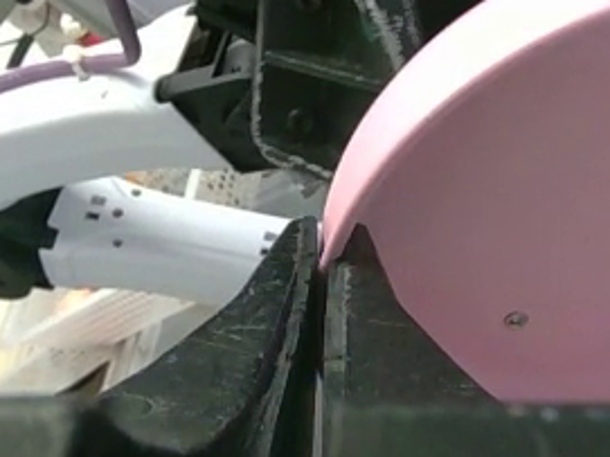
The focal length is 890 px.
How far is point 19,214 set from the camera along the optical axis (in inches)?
19.63

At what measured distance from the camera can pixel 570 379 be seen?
0.595 feet

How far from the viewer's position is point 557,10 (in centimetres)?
10.8

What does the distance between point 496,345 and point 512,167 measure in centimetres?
4.2

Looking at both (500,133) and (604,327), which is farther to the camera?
(604,327)

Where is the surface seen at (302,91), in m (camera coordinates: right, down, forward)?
(0.000, -0.033, 0.209)

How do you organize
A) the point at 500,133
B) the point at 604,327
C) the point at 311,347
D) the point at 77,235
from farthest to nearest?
the point at 77,235 > the point at 604,327 > the point at 500,133 > the point at 311,347

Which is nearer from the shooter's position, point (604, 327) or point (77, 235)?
point (604, 327)

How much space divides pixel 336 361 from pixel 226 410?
0.018m

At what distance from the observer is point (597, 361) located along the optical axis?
180mm

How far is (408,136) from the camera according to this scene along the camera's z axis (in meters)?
0.115

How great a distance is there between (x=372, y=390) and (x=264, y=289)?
0.110 feet

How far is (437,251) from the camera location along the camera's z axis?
0.156 metres

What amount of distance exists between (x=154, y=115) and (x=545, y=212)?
25.0 cm

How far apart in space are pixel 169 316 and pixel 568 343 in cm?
72.8

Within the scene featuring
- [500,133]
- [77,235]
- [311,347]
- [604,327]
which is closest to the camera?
[311,347]

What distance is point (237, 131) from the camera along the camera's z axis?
1.207 ft

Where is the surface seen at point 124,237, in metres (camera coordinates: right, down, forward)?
(-0.101, 0.004, 0.512)

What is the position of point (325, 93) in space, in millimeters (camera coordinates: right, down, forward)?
(5, -32, 208)

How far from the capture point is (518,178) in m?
0.150

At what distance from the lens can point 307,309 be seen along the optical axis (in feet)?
0.362

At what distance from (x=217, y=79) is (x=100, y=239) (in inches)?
7.56

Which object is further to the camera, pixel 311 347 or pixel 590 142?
pixel 590 142
